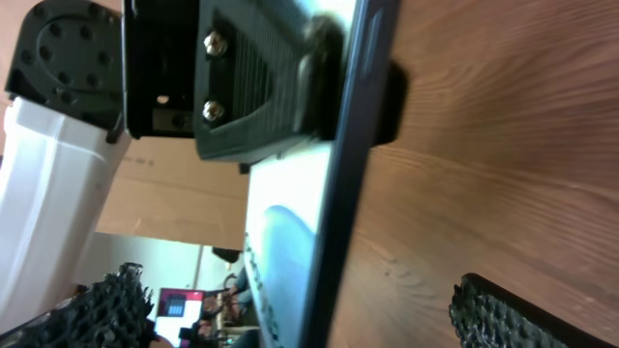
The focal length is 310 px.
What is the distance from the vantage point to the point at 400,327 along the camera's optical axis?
43.1 cm

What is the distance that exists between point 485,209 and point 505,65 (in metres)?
0.16

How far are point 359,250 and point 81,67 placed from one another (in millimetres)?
507

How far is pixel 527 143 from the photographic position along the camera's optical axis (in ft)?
1.00

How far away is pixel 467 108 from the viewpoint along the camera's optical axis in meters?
0.39

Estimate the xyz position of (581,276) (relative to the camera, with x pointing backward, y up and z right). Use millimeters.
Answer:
(-242, -81, 214)

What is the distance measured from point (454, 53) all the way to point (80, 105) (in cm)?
43.4

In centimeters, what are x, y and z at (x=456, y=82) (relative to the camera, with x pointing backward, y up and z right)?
(-41.6, 12.0, 19.9)

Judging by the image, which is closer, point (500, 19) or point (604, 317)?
point (604, 317)

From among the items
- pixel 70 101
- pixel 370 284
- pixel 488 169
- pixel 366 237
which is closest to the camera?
pixel 70 101

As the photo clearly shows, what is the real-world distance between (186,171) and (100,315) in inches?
43.22

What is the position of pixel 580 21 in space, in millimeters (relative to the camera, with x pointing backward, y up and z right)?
(-278, 135, 245)

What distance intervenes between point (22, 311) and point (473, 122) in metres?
0.46

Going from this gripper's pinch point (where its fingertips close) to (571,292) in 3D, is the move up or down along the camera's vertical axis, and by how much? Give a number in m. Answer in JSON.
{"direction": "down", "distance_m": 0.060}

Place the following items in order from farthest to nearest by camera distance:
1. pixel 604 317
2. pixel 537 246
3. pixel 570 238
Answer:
pixel 537 246, pixel 570 238, pixel 604 317

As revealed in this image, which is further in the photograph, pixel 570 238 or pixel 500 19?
pixel 500 19

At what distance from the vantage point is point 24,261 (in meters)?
0.21

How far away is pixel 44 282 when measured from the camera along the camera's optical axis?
22.4 cm

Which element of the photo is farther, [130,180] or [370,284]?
[130,180]

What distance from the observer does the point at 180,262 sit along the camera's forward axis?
4.05 meters

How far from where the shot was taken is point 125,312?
0.08 meters

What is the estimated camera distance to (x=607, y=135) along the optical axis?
0.24 metres

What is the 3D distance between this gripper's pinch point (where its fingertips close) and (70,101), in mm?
178

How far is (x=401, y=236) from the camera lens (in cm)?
46.7

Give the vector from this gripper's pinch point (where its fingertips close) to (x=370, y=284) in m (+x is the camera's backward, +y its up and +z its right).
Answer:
(-0.426, -0.151, 0.107)

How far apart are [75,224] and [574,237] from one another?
37.7cm

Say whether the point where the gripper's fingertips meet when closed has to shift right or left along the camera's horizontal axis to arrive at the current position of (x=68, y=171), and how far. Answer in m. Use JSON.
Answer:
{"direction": "left", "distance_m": 0.147}
